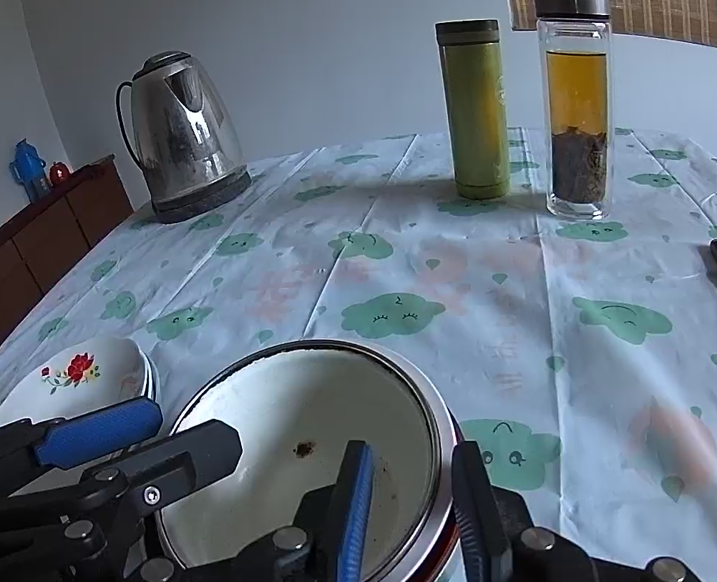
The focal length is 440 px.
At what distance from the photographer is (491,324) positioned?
0.888 feet

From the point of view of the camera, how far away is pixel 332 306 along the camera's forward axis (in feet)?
1.072

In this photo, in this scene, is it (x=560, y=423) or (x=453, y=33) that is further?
(x=453, y=33)

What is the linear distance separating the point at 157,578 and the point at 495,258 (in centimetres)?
31.6

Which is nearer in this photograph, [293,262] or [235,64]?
[293,262]

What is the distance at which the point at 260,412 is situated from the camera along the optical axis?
168mm

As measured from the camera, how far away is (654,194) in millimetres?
381

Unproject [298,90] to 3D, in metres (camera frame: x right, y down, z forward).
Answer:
(-0.273, -0.859, 1.732)

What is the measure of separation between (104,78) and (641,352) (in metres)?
2.590

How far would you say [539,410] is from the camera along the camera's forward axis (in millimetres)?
208

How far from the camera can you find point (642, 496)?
15.1cm

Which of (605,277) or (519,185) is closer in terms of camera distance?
(605,277)

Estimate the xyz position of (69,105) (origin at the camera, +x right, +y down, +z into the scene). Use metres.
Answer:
(-1.742, -1.146, 2.035)

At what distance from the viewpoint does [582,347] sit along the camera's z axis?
23.3cm

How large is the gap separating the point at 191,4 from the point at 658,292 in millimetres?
2104

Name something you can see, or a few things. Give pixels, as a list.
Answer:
- wooden cabinet (17,256)

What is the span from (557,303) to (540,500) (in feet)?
0.466

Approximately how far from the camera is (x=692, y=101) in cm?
125.5
